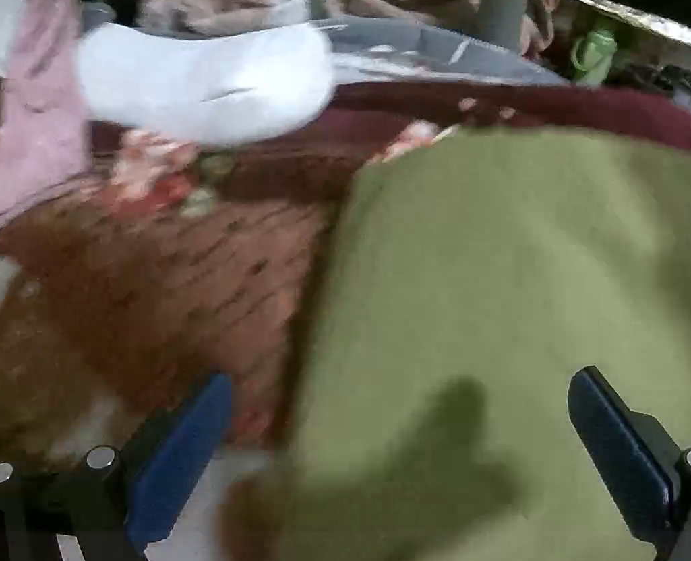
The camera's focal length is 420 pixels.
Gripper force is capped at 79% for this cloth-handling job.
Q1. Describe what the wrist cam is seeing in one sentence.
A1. A gripper with two blue-padded fingers is over an olive-green cloth lying on a reddish-brown patterned fabric, with a white item, a pink cloth and assorted clutter towards the back.

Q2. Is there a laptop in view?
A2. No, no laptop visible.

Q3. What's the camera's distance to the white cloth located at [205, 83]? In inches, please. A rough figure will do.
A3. 13 inches from the camera.

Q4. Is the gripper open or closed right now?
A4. The gripper is open.

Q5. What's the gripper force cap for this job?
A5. 79%

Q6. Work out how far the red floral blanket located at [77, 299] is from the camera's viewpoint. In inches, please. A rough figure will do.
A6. Close to 11 inches.

